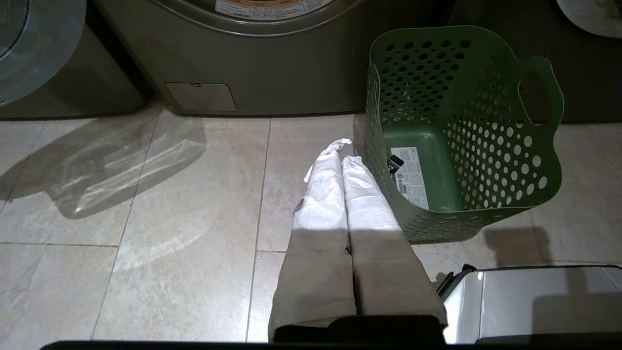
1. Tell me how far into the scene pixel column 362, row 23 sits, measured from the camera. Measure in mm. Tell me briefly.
That's 637 mm.
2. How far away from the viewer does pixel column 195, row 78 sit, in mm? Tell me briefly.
About 764 mm from the camera.
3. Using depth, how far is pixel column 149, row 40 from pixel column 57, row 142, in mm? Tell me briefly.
That's roughly 476 mm.
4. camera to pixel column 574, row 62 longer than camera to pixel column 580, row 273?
yes
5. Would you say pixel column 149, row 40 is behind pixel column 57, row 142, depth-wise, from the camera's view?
no
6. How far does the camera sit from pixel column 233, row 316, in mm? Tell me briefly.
Around 681 mm.
